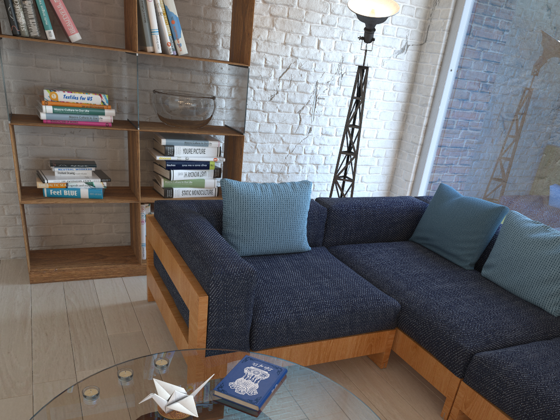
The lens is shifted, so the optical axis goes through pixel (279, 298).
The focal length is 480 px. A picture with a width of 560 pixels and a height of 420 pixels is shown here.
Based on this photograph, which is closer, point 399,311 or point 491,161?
point 399,311

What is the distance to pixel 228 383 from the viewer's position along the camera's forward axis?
1.54 metres

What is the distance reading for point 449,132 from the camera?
3.69 meters

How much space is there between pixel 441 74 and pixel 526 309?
7.16ft

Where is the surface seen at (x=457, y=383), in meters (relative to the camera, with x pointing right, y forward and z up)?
(0.77, 2.08, -0.37)

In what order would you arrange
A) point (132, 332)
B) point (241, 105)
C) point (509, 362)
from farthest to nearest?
point (241, 105) → point (132, 332) → point (509, 362)

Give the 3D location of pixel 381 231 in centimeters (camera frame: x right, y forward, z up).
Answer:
(66, 308, 43)

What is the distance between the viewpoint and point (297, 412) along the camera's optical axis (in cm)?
148

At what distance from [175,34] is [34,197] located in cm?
123

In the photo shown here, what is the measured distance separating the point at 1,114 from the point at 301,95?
197cm

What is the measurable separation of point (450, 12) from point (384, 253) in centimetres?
200

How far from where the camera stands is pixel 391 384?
2387 mm

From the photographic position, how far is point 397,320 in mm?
2363

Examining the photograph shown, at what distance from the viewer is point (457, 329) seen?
2116mm

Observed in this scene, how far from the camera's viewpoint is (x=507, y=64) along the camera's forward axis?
318 cm

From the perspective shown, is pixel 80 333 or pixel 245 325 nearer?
pixel 245 325

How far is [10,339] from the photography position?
2.36 meters

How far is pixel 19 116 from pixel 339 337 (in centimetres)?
219

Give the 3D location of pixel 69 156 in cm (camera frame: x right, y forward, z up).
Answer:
(-134, 304, 91)

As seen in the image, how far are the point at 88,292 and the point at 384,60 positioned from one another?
2765 millimetres

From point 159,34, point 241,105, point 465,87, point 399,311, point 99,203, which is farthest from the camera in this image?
point 465,87

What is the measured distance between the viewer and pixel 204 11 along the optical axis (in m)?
3.00

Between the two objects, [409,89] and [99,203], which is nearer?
[99,203]
